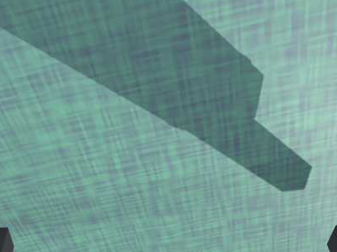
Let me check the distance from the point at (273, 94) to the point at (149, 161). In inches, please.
1.6

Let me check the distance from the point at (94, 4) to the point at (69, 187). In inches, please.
2.4

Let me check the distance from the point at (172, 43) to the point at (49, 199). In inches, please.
2.6

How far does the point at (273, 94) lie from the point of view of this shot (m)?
0.121

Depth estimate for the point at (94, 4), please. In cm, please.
9.7

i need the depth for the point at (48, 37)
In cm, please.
10.1

